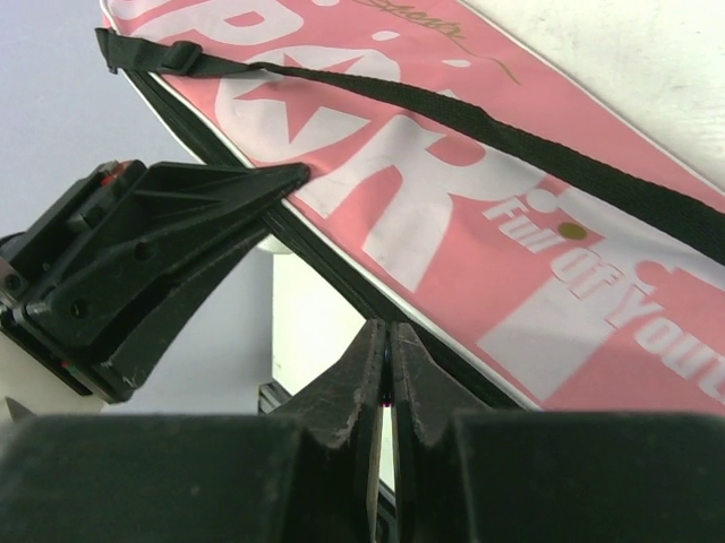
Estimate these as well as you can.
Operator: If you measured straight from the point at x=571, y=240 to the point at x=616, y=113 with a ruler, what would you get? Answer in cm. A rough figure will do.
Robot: 11 cm.
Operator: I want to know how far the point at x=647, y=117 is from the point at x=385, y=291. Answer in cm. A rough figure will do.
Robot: 18 cm.
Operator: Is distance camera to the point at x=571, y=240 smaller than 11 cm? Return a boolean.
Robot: False
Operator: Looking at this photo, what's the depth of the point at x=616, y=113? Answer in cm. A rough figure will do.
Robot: 27 cm.
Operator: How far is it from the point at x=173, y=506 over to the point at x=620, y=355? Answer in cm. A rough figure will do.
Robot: 17 cm.
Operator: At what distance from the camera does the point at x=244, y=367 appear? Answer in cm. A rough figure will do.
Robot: 85 cm.
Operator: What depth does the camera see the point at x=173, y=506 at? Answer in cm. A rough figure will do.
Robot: 3 cm.
